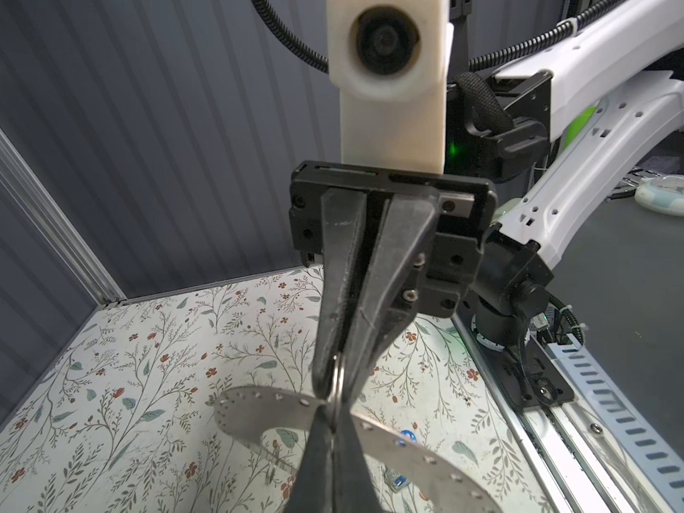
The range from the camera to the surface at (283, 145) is 547 mm.
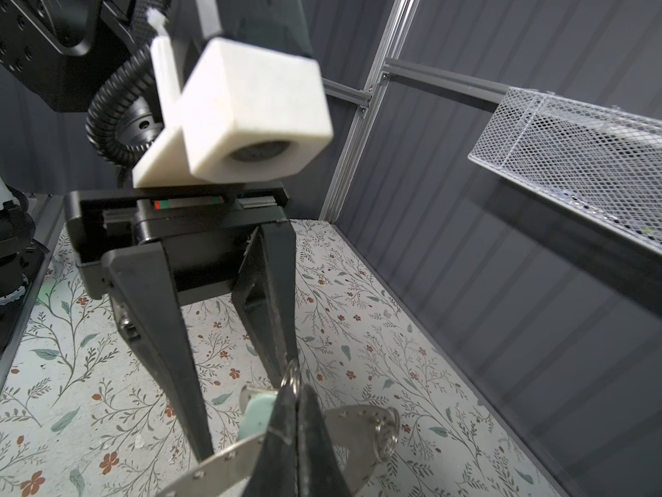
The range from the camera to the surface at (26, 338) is 336 mm.
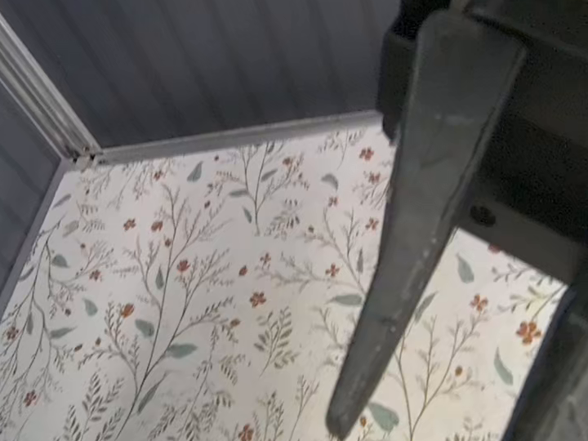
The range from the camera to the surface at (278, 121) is 760 mm.
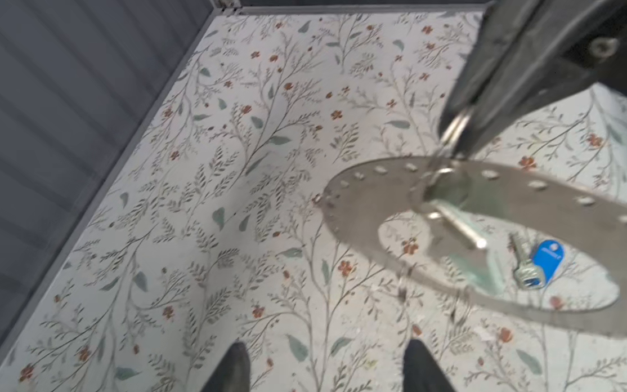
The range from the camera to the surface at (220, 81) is 640 mm.
